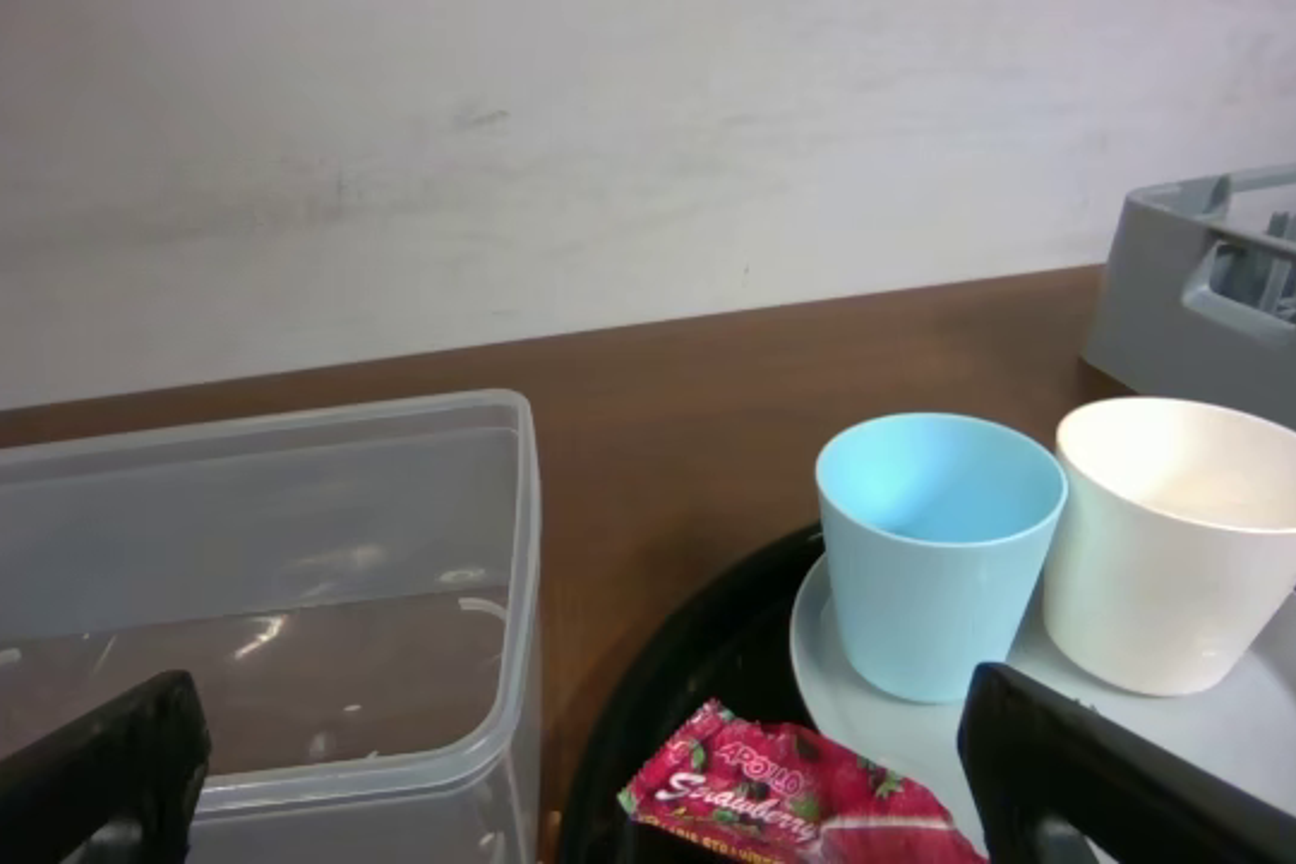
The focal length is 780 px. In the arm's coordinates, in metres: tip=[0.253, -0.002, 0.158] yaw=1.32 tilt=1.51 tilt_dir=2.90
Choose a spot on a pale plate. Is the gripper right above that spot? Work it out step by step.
Pale plate: at (1263, 730)
Where the gripper would land: below the image
Error right in the image: about 0.207 m
Error up in the image: about 0.109 m
Image right, in the arm's axes = (cos(yaw), sin(yaw)) = (cos(1.32), sin(1.32)) = (0.248, 0.969)
Image up, in the arm's axes = (-sin(yaw), cos(yaw)) = (-0.969, 0.248)
Move = error right * image right + error up * image up = 0.207 * (0.248, 0.969) + 0.109 * (-0.969, 0.248) = (-0.054, 0.228) m
Goal = tip + move = (0.253, -0.002) + (-0.054, 0.228) = (0.199, 0.226) m
Length of the move = sqrt((-0.054)^2 + 0.228^2) = 0.234 m
Lined up (within 0.02 m)? 0.234 >= 0.02, so no
